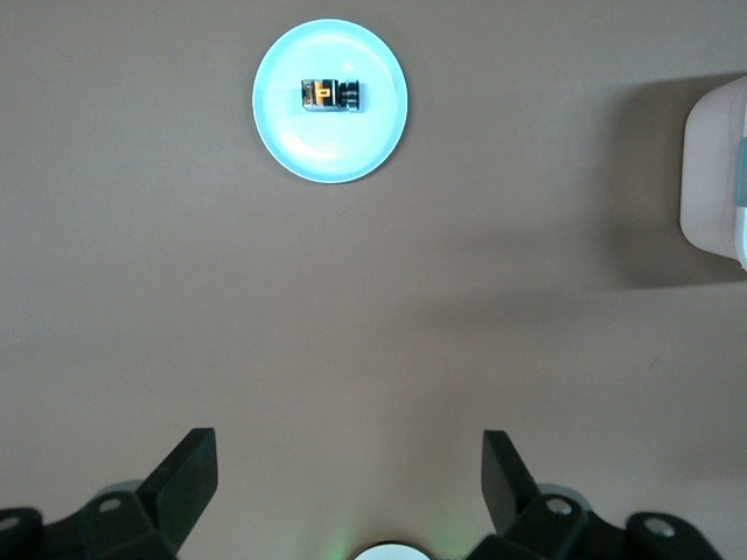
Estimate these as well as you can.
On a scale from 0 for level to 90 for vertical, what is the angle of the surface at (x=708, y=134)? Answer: 83 degrees
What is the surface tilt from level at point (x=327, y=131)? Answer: 1 degree
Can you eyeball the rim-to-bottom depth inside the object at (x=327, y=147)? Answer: 0.012 m
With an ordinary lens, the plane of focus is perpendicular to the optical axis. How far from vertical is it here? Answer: 78 degrees
